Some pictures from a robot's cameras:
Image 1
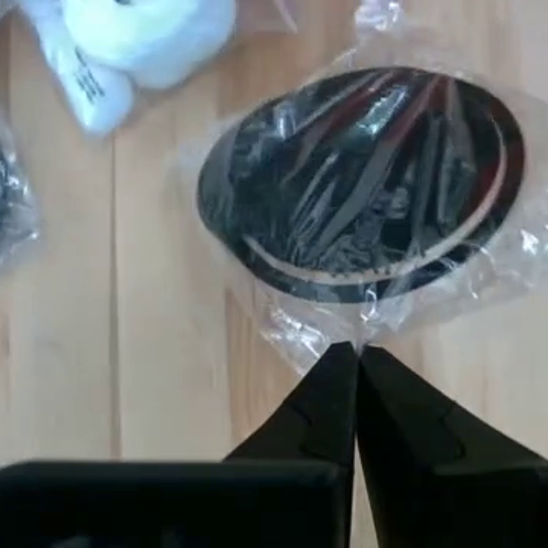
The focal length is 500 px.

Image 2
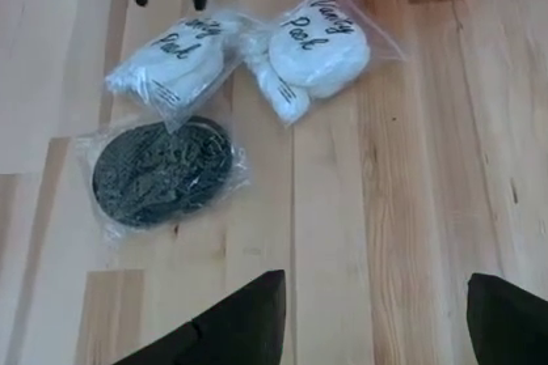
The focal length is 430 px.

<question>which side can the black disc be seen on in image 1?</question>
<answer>Right</answer>
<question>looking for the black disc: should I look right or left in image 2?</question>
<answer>Left</answer>
